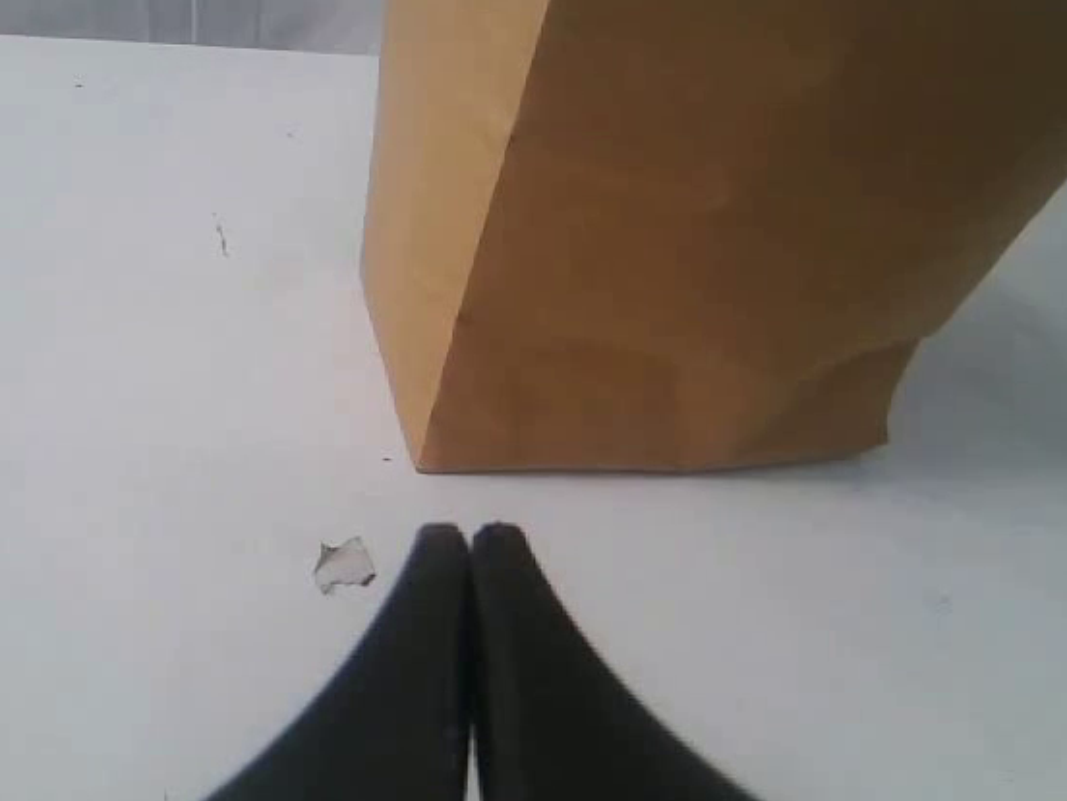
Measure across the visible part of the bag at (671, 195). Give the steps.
True span ≈ 23.5 cm
Edge pixels: (370, 195), (1054, 195)
Apparent span = 1054 − 370 = 684 px
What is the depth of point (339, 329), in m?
0.42
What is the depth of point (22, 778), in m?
0.24
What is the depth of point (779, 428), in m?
0.37
